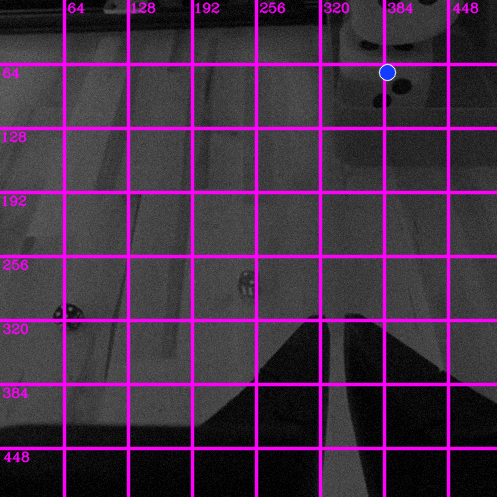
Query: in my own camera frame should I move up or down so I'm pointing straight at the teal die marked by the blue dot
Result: up
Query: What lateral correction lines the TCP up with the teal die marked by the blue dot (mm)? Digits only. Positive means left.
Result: -65
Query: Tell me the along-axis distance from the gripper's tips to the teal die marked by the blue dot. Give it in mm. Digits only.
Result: 308
